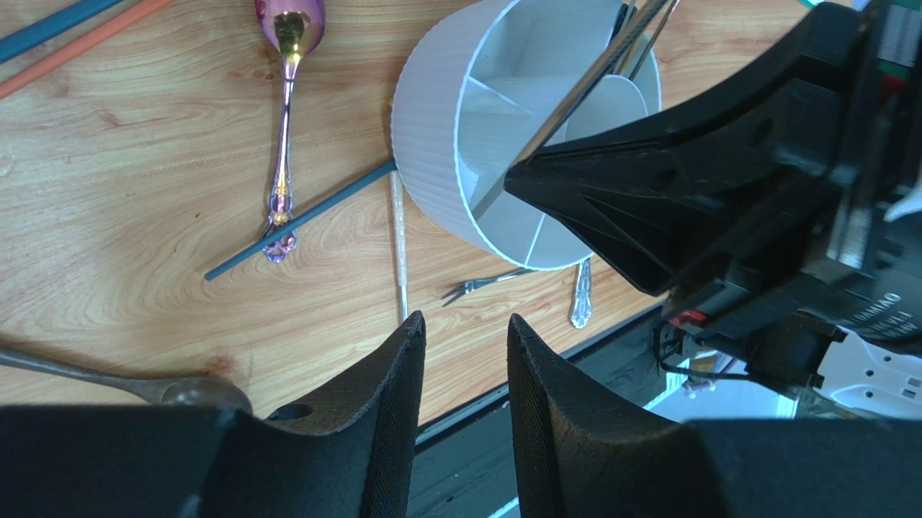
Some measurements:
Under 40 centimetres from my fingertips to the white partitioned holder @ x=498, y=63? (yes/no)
yes
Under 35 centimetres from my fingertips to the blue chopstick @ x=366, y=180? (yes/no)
yes
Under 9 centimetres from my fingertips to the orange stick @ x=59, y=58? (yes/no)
no
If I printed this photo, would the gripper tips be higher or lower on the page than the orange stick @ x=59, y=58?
lower
